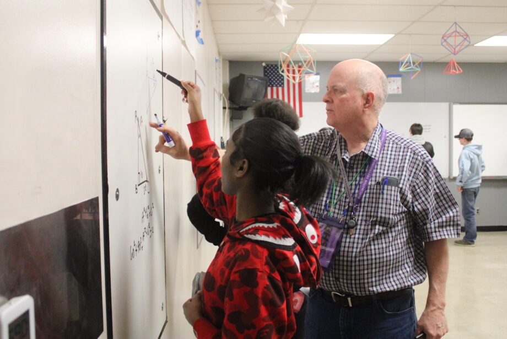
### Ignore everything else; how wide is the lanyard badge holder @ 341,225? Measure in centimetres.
11 centimetres

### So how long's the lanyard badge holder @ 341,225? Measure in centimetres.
46 centimetres

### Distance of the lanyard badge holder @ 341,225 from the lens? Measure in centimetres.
163 centimetres

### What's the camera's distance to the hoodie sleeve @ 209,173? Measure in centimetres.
152 centimetres

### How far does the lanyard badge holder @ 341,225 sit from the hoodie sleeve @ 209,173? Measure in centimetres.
45 centimetres

